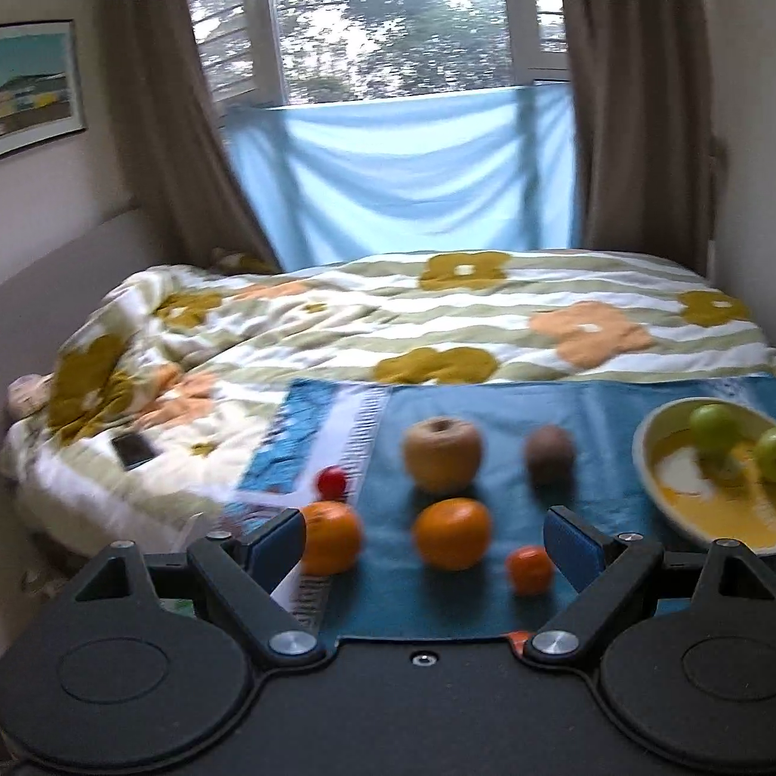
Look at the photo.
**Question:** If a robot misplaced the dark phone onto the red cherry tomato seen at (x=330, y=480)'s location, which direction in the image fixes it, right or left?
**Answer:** left

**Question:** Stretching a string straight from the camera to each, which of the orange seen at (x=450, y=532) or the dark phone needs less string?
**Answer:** the orange

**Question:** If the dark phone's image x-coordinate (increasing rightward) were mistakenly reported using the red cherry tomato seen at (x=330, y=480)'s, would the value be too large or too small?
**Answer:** too large

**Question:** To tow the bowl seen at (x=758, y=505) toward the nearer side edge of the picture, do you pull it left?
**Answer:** no

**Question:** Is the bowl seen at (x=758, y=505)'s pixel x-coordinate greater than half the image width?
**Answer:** yes

